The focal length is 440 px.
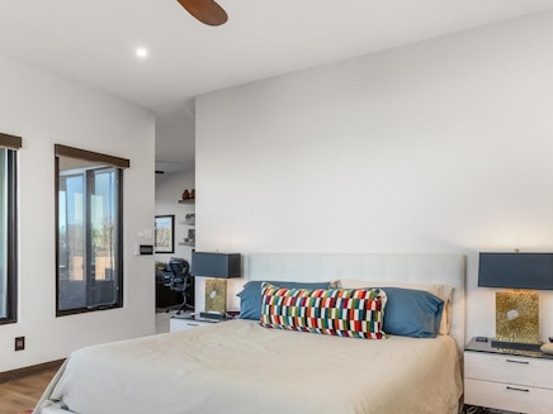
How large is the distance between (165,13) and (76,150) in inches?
75.5

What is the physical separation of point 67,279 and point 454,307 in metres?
3.73

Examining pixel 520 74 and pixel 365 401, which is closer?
pixel 365 401

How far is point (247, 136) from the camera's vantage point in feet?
14.6

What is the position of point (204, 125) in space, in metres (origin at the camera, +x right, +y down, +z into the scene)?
(-0.77, -0.86, 4.78)

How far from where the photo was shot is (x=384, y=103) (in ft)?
12.2

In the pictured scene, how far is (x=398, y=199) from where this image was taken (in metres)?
3.57

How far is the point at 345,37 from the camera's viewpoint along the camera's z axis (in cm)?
354

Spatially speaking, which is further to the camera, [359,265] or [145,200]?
[145,200]

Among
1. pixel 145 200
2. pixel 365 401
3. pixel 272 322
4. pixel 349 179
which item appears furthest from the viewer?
pixel 145 200

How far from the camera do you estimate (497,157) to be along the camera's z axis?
10.6ft

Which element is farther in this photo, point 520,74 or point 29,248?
point 29,248

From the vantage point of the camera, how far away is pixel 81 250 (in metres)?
4.72

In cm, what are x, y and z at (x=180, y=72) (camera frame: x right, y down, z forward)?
(-90, -125, 425)

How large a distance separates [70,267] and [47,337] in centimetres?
75

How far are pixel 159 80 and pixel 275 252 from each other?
2.05 metres

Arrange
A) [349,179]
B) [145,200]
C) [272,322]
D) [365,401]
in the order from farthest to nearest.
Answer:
[145,200] → [349,179] → [272,322] → [365,401]

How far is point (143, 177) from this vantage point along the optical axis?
5.25 m

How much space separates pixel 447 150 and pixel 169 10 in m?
2.28

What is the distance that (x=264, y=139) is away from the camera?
4.36 m

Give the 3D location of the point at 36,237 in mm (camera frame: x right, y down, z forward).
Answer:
(-2253, 295, 4136)

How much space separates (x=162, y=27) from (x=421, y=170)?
227 centimetres

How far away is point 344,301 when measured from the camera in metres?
2.92
